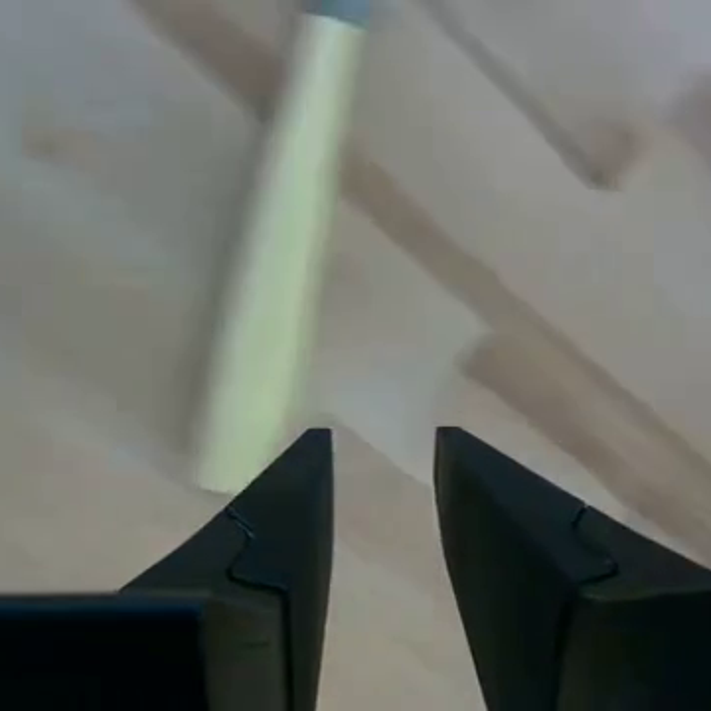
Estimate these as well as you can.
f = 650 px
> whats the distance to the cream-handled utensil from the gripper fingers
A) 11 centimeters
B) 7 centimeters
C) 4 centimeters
B
